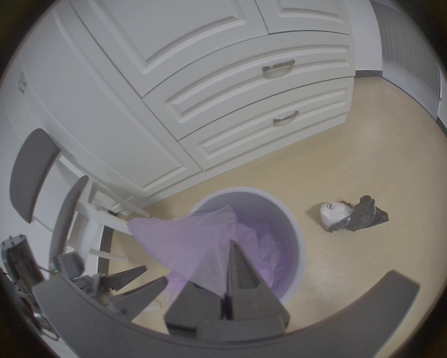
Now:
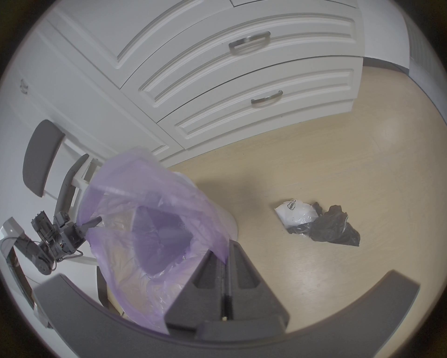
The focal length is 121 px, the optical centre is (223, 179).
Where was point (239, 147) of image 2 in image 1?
[258, 165]
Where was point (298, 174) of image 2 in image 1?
[320, 181]
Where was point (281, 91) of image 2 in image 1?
[297, 111]
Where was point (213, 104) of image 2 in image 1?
[240, 122]
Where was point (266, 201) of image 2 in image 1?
[302, 209]
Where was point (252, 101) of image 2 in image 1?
[274, 120]
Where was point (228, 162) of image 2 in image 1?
[251, 179]
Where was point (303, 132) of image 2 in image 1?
[313, 145]
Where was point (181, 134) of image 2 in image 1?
[202, 154]
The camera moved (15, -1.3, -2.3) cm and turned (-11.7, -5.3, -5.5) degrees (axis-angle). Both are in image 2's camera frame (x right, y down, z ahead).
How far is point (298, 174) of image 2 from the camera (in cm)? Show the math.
Same point in image 1: (320, 181)
Lens distortion: too large to triangulate
Depth ≈ 36.1 cm
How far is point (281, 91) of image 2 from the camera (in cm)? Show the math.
Same point in image 1: (297, 111)
Lens distortion: too large to triangulate
Depth ≈ 31.2 cm
